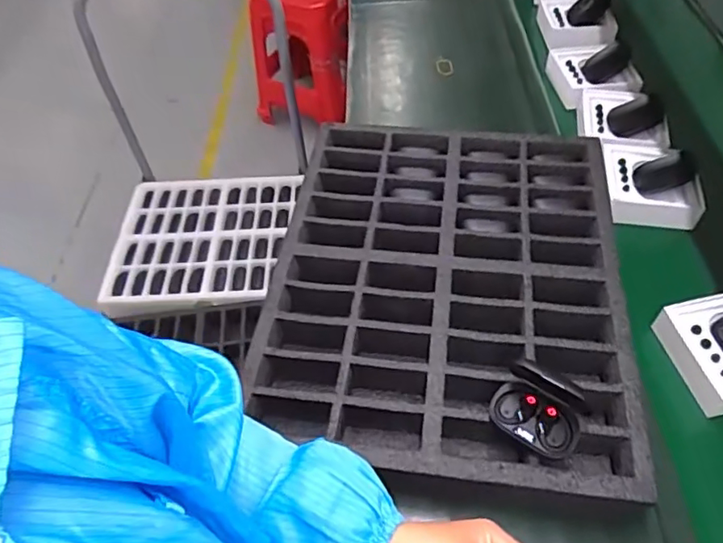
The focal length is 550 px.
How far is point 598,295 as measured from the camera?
25.97 inches

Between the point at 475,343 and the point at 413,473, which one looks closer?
the point at 413,473

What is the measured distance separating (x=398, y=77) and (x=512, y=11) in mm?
297

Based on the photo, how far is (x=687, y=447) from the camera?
2.293ft

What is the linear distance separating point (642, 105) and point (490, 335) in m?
0.550

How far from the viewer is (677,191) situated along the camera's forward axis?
848 mm

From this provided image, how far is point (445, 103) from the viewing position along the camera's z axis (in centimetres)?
122.5

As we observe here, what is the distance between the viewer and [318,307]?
683 millimetres

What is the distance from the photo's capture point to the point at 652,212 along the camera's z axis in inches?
32.34

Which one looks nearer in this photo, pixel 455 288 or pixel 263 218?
pixel 455 288

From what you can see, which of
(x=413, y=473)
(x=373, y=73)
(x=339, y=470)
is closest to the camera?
(x=339, y=470)

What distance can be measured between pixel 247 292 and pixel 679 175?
1.028m

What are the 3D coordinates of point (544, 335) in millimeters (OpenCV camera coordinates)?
(214, 75, 638)

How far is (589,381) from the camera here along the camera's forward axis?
23.72 inches

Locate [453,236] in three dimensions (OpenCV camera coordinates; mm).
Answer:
(124, -47, 737)

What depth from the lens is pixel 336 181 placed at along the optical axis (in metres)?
0.824

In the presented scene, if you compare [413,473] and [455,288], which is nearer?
[413,473]

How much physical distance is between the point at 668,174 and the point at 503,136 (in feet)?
0.828

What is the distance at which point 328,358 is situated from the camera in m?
0.636

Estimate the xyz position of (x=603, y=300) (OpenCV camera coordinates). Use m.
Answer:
(0.291, 0.035, 0.654)

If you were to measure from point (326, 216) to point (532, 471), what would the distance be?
16.79 inches

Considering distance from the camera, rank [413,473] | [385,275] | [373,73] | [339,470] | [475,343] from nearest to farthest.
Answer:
[339,470]
[413,473]
[475,343]
[385,275]
[373,73]

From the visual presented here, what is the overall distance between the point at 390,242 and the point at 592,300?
0.865 feet
